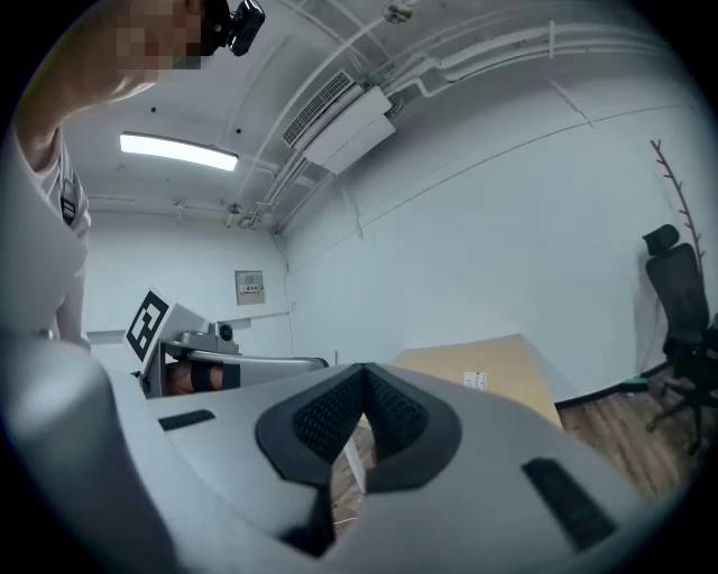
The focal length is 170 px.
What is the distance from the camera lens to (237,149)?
1.10 metres

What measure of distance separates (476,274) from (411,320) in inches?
23.36

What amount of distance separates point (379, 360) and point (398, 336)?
32.0cm

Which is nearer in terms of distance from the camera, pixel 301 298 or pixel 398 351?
pixel 398 351

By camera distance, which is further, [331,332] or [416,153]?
[331,332]

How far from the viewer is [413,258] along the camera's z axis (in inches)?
50.79

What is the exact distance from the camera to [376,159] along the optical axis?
1.47 meters

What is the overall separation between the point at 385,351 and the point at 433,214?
1.21 metres

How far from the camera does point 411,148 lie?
48.80 inches

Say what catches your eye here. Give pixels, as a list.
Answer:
- holder (475, 382)

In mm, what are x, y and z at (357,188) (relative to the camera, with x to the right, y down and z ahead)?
(-35, -1006, 1624)

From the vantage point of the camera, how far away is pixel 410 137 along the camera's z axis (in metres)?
1.23

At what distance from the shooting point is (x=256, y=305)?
2044 millimetres

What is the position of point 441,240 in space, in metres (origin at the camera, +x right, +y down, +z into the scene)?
(0.592, -0.331, 1.155)

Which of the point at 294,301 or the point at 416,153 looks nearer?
the point at 416,153

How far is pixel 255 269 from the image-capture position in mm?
2151

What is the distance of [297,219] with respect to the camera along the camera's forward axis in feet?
7.43

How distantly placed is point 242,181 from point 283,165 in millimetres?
484
